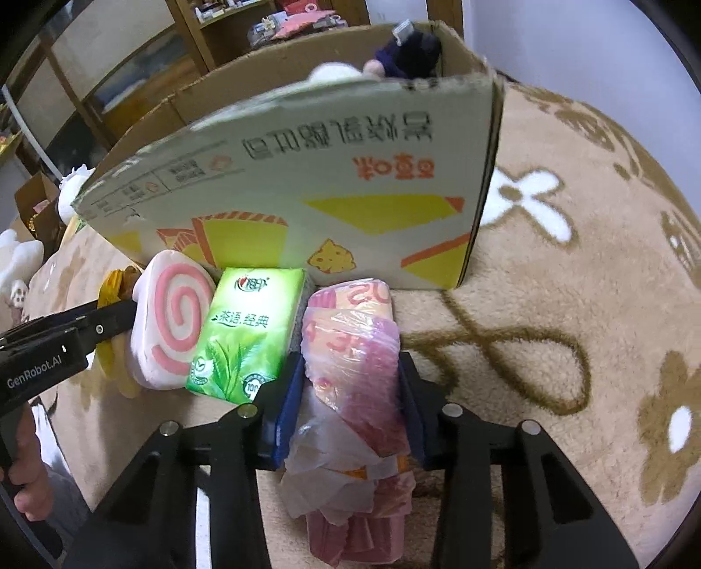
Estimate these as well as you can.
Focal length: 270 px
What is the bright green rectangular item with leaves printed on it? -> A pack of tissues
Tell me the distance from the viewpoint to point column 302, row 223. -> 4.1 in.
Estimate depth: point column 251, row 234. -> 4.5 in.
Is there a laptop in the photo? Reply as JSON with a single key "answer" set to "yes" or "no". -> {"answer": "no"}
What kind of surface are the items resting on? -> A tan, fuzzy fabric with floral patterns
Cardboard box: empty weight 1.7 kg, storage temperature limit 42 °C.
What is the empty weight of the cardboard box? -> 1.7 kg
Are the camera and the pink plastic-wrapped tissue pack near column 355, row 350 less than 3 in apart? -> Nope.
